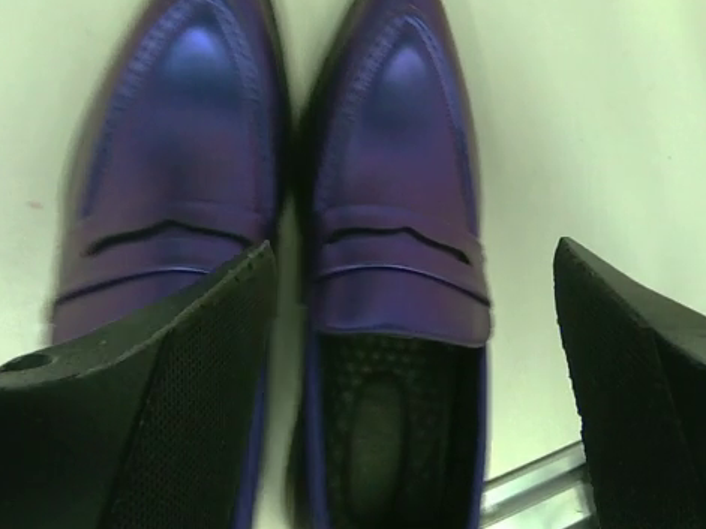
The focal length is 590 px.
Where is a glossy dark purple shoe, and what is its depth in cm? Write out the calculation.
Position in the image: (179, 158)
Opposite edges: (86, 131), (282, 157)
Span in the image = sqrt((282 - 86)^2 + (157 - 131)^2) = 198 px
Real span: about 8.1 cm
Depth = focal length * real span / span in the image = 590 * 8.1 / 198 = 24.1 cm
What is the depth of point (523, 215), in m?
0.347
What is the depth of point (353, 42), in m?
0.277
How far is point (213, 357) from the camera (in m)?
0.104
